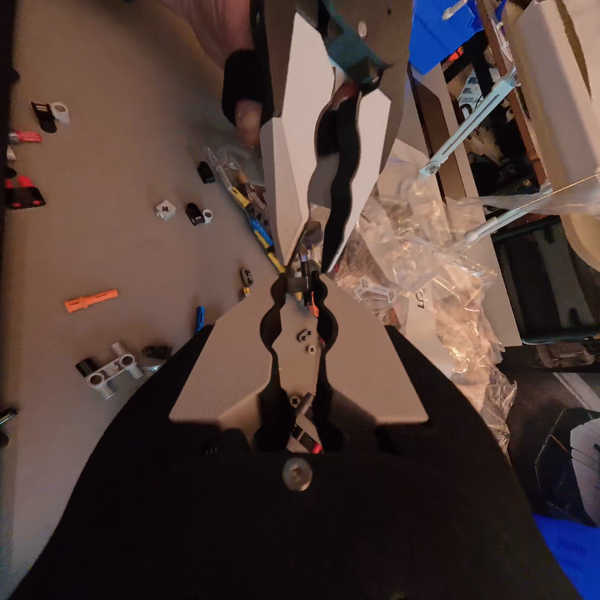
[request] What distance separates pixel (536, 150) from the camera? Reply in plain English.
[reply] Pixel (536, 150) sits 130.9 centimeters from the camera.
[request] For this photo, is pixel (583, 142) or pixel (527, 416) closer to the camera? Reply in plain English.
[reply] Looking at pixel (583, 142) and pixel (527, 416), what sits nearer the lens is pixel (583, 142).
[request] Give me the direct distance from pixel (583, 142) to pixel (527, 416). Reply in plain English.
[reply] Pixel (583, 142) and pixel (527, 416) sit about 33.8 centimeters from each other.
[request] Estimate the distance from the camera to pixel (562, 514). Reply in plain English.
[reply] Relative to the camera, pixel (562, 514) sits at a depth of 32.2 centimeters.
